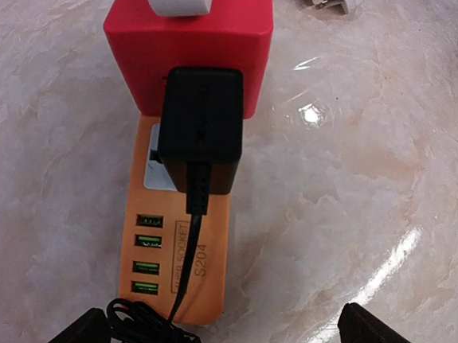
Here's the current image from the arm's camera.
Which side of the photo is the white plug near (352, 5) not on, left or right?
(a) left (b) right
a
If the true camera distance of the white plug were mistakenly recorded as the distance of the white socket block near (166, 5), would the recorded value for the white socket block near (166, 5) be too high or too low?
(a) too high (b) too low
a
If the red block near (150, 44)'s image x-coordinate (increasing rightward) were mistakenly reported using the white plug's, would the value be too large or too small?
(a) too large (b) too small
a
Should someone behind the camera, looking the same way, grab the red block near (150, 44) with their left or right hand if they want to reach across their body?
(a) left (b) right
b
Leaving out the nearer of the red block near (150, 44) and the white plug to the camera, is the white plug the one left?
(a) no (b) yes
b
